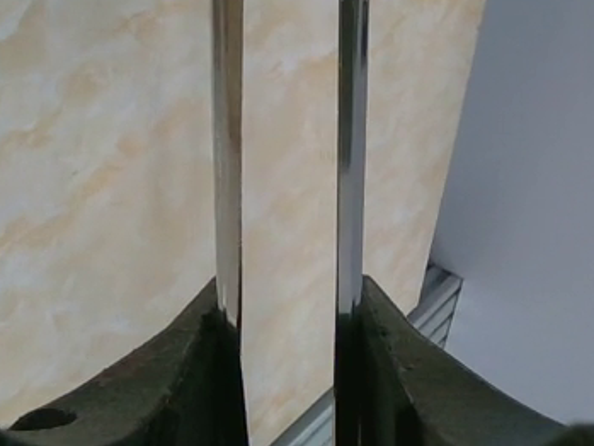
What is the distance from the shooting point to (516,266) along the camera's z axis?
0.535m

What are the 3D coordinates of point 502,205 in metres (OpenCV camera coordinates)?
(0.160, -0.014, 0.514)

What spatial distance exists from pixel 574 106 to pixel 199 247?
0.290m

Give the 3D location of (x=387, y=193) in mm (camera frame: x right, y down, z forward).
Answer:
(54, -18, 399)

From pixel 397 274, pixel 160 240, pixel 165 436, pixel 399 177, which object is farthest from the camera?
pixel 397 274

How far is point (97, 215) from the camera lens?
8.94 inches

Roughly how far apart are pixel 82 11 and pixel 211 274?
13.9 cm

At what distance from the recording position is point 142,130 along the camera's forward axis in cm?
22.5

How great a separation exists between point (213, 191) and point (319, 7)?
8.6 cm

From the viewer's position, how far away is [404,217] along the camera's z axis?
1.436ft

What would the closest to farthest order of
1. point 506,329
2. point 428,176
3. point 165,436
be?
point 165,436 → point 428,176 → point 506,329

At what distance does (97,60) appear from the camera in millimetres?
198

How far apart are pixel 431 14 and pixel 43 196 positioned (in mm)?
226

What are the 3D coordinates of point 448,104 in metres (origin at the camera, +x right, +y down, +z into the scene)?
(0.094, -0.074, 0.412)

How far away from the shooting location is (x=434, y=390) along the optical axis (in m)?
0.085

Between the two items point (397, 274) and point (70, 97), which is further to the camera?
point (397, 274)

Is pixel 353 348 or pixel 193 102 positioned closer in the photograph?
pixel 353 348

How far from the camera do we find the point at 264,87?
0.266 metres

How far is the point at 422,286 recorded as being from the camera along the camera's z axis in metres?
0.560

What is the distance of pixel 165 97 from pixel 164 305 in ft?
0.307

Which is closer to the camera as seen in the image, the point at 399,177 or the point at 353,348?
the point at 353,348

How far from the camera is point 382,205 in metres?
0.401

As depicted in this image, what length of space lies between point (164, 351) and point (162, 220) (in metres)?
0.160
